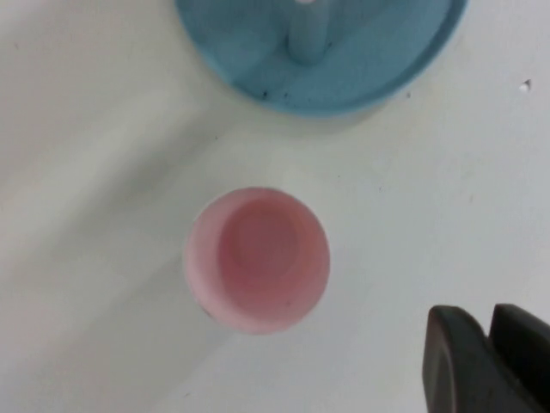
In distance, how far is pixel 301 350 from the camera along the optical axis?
0.357 metres

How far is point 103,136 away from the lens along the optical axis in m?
0.352

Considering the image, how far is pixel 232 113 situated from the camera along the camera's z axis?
34.5 cm

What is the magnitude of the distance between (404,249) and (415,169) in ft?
0.178

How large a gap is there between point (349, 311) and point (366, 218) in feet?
0.211

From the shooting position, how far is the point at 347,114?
34.2cm

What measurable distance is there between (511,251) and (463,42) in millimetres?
140

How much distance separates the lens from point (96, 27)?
1.129 feet

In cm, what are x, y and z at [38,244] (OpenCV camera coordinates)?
(-16.6, 2.5, 36.2)

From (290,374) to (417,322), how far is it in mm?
94

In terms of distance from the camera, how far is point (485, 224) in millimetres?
344

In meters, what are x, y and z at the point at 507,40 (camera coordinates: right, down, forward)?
(0.148, -0.107, 0.332)

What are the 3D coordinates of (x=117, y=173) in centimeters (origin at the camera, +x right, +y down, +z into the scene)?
(-10.9, -2.4, 35.5)

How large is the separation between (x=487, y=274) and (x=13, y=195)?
0.328 meters

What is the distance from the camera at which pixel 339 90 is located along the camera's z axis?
0.339 meters

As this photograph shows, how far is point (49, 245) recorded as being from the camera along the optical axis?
362 mm

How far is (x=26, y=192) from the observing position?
359 mm

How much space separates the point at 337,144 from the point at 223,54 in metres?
0.096
